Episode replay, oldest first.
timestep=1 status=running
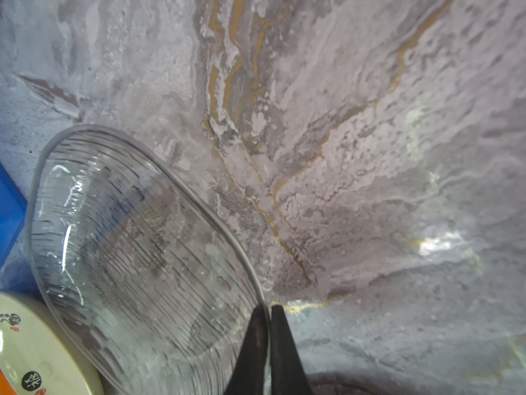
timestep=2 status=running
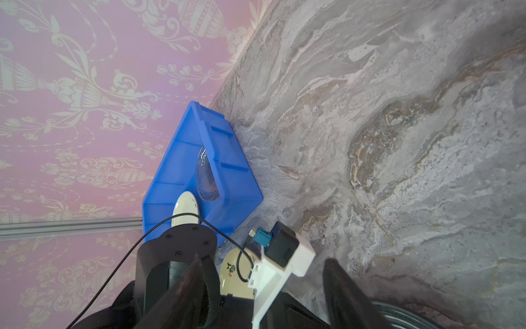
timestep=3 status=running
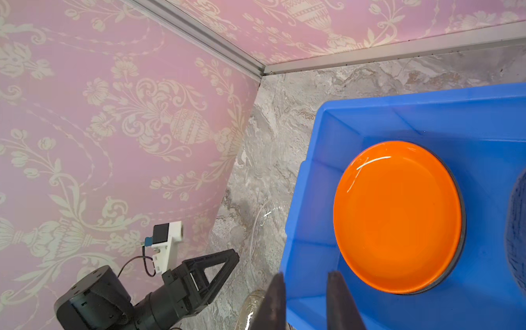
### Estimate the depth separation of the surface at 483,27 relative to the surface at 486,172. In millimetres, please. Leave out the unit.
44

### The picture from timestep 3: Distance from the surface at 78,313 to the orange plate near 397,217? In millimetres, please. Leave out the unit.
421

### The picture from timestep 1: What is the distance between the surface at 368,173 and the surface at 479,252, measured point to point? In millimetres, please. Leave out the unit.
42

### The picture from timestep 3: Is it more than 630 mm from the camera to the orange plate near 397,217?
no

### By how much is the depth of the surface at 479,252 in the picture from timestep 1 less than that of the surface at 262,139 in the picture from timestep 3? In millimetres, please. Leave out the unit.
543

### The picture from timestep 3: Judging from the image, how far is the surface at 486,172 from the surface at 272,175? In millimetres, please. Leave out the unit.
368

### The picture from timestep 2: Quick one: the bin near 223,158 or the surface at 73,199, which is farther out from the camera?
surface at 73,199

